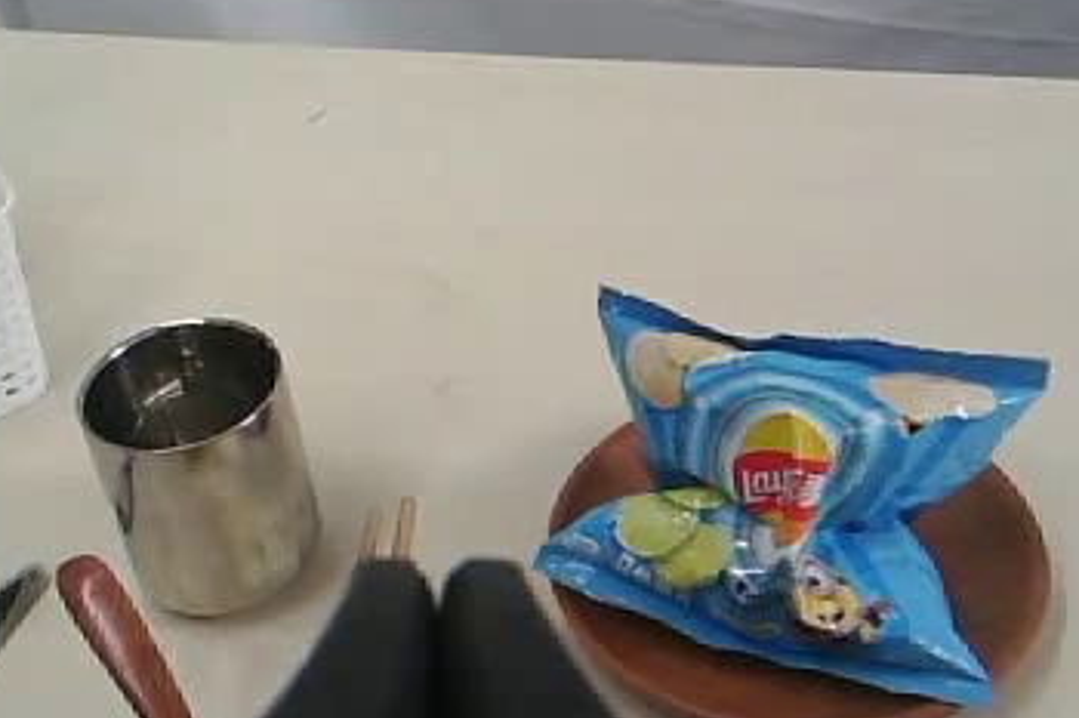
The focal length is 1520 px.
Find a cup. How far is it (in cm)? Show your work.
Location: (186, 408)
Edges: (163, 324), (237, 607)
Apparent size = √((237 - 163)² + (607 - 324)²) = 293 px
Real size ≈ 9.8 cm
Distance = focal length × real size / apparent size = 1520 × 9.8 / 293 = 50.8 cm
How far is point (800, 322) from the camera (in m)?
0.58
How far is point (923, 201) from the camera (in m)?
0.64
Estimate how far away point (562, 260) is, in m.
0.64
